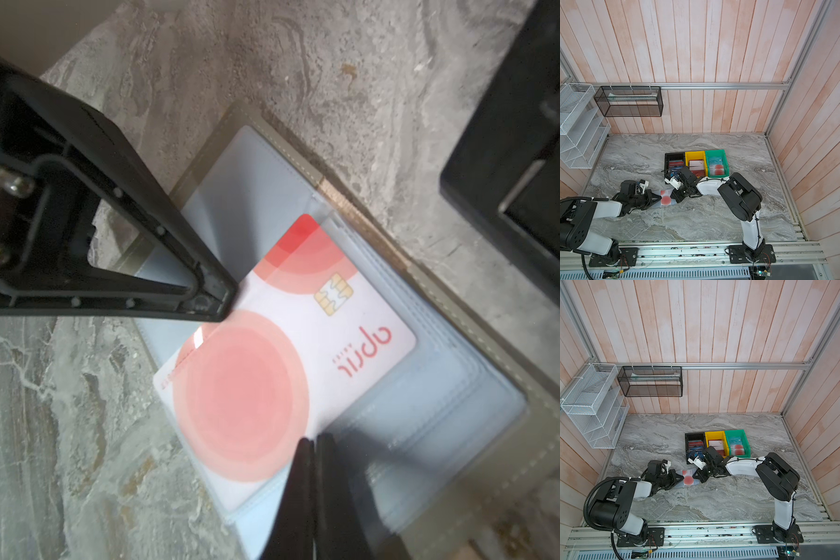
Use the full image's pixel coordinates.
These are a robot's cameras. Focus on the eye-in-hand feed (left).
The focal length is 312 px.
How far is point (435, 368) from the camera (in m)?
0.09
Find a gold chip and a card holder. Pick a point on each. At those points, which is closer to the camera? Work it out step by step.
Gold chip: pixel (332, 293), depth ≈ 10.3 cm
Card holder: pixel (549, 436), depth ≈ 7.7 cm
Comparison: 7.7 < 10.3
Closer: card holder
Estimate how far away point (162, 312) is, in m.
0.11
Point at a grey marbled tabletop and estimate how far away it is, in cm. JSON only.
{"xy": [321, 73], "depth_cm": 13.0}
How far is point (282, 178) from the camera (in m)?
0.12
